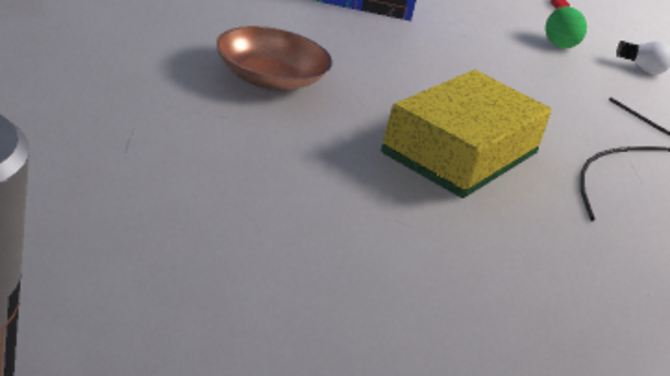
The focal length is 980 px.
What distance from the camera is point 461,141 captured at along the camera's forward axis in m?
0.64

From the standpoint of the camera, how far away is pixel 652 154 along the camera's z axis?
768 mm

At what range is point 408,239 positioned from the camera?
59.9 cm

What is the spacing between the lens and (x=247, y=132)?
669 mm

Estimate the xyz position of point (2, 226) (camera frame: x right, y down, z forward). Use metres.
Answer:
(-0.122, 0.014, 0.378)

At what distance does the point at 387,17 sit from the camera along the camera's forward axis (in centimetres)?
89.9

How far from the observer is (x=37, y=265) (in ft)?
1.69

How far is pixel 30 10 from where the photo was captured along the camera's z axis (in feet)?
2.49

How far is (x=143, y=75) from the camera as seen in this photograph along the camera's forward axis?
0.71 metres

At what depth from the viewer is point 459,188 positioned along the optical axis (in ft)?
2.14
